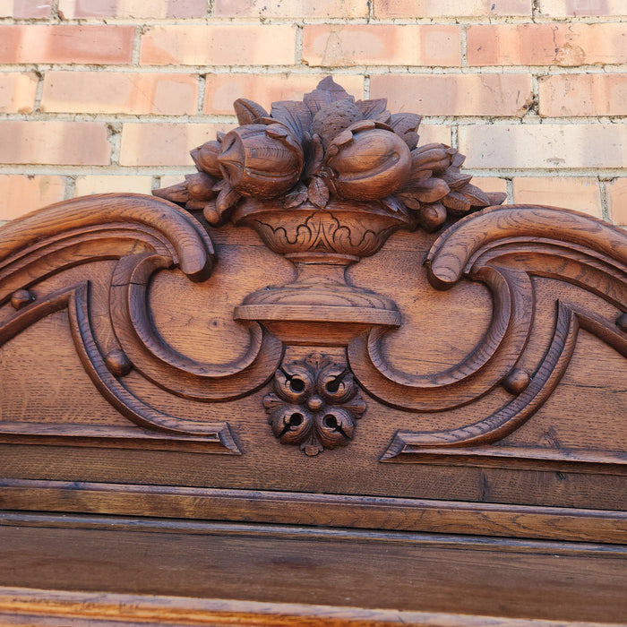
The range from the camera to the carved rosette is 37.4 inches.
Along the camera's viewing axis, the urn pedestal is 38.6 inches out.
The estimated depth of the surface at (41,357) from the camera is 38.9 inches.
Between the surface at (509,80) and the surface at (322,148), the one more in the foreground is the surface at (322,148).
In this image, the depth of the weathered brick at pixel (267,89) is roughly 48.2 inches.
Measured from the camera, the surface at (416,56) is 48.0 inches away.
